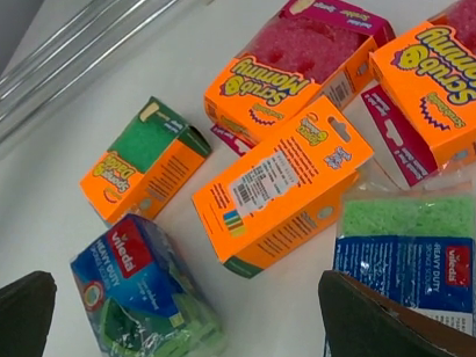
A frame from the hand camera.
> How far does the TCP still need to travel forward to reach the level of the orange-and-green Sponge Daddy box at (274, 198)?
I'd say 14.3cm.
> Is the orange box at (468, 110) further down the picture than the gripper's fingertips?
No.
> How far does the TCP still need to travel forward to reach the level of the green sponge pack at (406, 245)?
I'd say 6.8cm.
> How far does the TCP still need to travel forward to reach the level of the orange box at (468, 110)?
I'd say 15.5cm.
